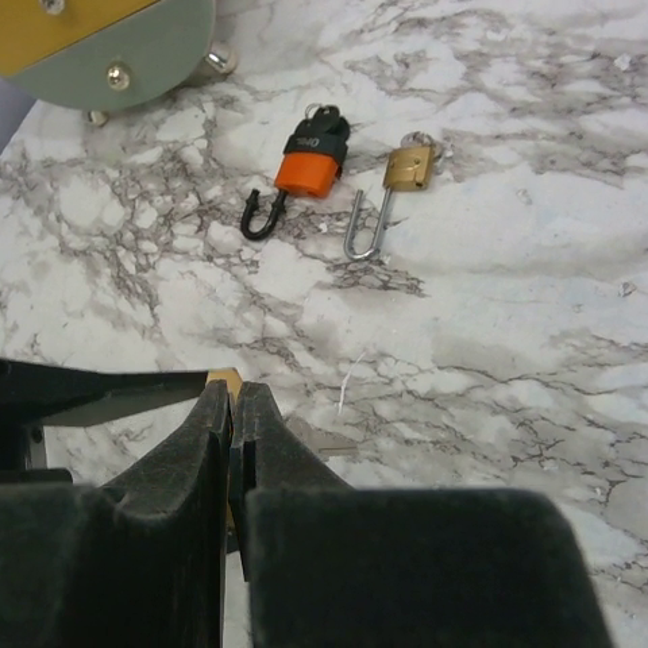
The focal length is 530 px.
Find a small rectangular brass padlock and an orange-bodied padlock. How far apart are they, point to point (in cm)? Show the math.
Small rectangular brass padlock: at (408, 172), depth ≈ 34.4 cm
Orange-bodied padlock: at (315, 154), depth ≈ 37.4 cm
Offset across the image ≈ 6.1 cm
Depth offset = 37.4 - 34.4 = 3.0 cm
Total distance = √(offset across the image² + depth offset²) = √(6.1² + 3.0²) = 6.8 cm
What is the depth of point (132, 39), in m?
0.44
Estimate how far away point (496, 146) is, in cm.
33.7
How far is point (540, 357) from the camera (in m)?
0.28
